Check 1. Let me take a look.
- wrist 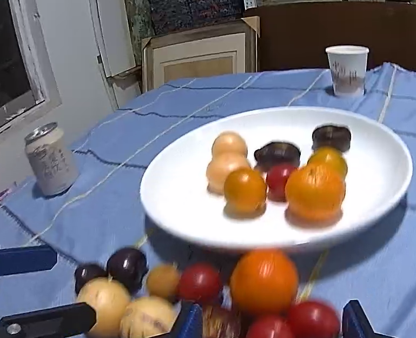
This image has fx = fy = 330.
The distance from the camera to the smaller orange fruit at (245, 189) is 275 mm.
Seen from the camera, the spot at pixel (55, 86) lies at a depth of 1418 mm.
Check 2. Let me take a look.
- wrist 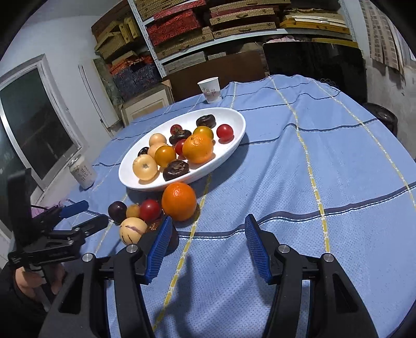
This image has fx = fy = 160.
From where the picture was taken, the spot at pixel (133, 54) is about 1232 mm away.
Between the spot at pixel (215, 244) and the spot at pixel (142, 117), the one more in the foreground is the spot at pixel (215, 244).
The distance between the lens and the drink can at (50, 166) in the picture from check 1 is 425 mm.
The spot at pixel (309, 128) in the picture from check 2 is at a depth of 242 mm.
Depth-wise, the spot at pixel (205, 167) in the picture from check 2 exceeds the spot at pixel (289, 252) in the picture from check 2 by 125 mm.
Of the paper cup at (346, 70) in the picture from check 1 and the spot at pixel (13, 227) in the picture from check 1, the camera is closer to the spot at pixel (13, 227) in the picture from check 1.
